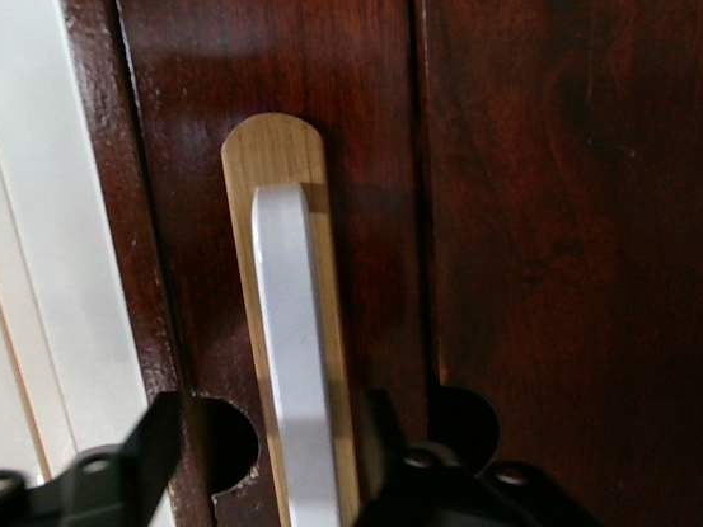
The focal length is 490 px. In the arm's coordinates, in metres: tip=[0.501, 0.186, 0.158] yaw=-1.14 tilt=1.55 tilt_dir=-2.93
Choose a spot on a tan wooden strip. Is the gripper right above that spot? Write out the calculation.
Tan wooden strip: pixel (273, 153)
Where the gripper would land: (265, 387)
Offset right in the image ≈ -0.071 m
Offset up in the image ≈ 0.030 m
Image right, in the arm's axes = (cos(yaw), sin(yaw)) = (cos(-1.14), sin(-1.14)) = (0.418, -0.909)
Image up, in the arm's axes = (-sin(yaw), cos(yaw)) = (0.909, 0.418)
Move = offset right × image right + offset up × image up = -0.071 × (0.418, -0.909) + 0.030 × (0.909, 0.418) = (-0.002, 0.077) m
Target = tip + move = (0.501, 0.186) + (-0.002, 0.077) = (0.499, 0.263) m
Distance to move = √((-0.002)² + 0.077²) = 0.077 m
Lined up (within 0.02 m)? 0.077 ≥ 0.02, so no
